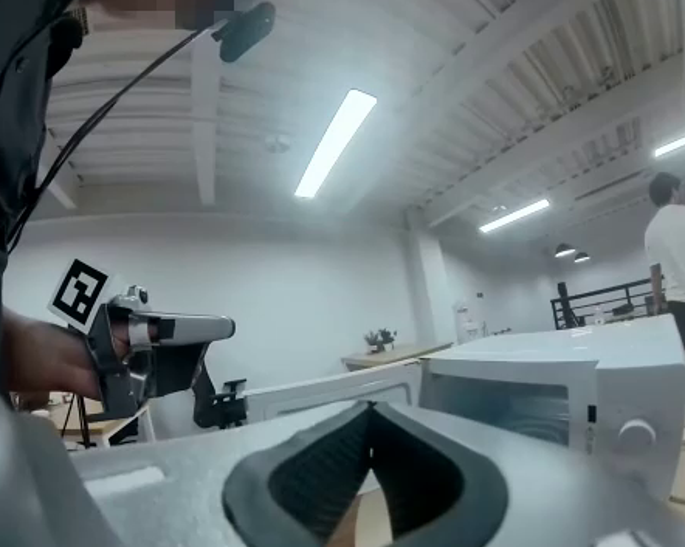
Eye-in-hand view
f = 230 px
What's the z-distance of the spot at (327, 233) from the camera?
Approx. 3.21 m
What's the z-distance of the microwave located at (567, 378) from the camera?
Approx. 0.18 m
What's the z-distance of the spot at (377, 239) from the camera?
Approx. 3.51 m
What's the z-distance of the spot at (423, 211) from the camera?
Approx. 3.69 m
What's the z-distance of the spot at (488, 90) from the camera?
Approx. 1.56 m
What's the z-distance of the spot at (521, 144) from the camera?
Approx. 2.14 m
